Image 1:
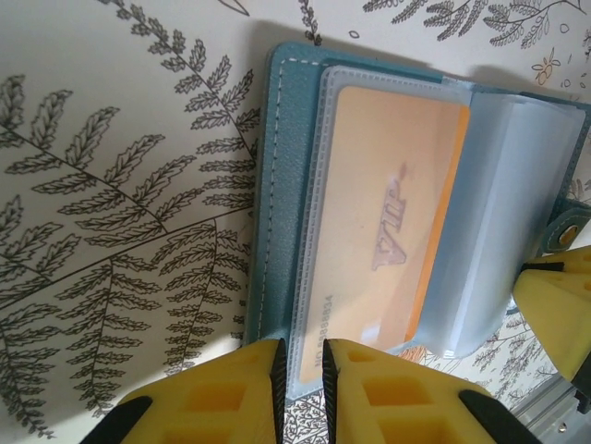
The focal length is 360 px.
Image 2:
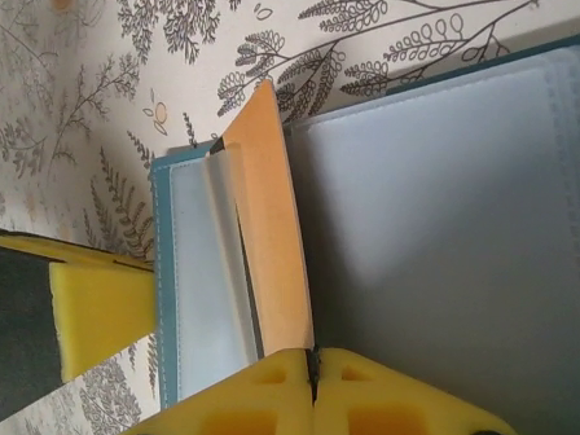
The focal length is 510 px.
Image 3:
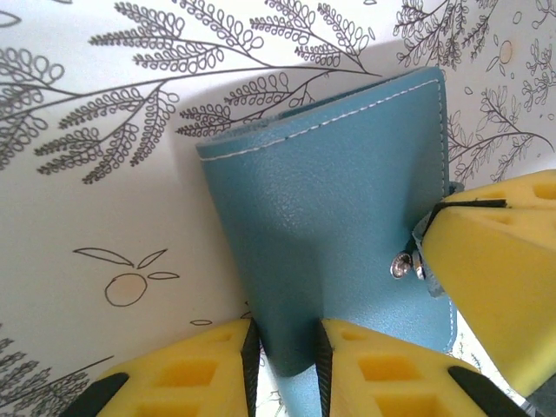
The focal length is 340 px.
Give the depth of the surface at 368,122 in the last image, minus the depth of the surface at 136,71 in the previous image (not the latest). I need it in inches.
-4.0

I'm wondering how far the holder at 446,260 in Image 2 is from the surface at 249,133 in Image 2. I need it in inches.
2.2

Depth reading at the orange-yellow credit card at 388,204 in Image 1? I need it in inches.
4.2

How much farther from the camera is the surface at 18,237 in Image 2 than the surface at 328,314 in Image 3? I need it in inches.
3.6

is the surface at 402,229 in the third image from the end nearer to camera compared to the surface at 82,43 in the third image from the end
Nope

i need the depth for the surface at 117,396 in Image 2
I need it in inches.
9.2

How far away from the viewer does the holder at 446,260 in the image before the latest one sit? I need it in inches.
3.5

